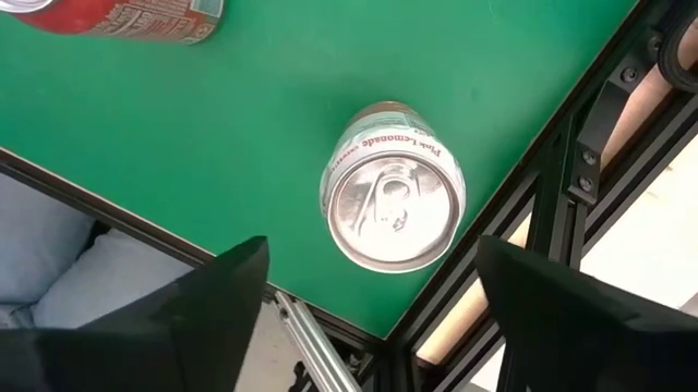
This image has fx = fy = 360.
To be level with the silver can near column 390, row 183, the gripper must still advance 37 mm.
The left/right displacement of the red Coca-Cola can near column 180, row 21 relative to the tool tip is 102 mm left.
In my own camera frame, to point at the red Coca-Cola can near column 180, row 21 I have to go up.
The in-plane displacement between the gripper axis and the silver can near column 390, row 183 amounts to 7 mm right and 10 mm up.
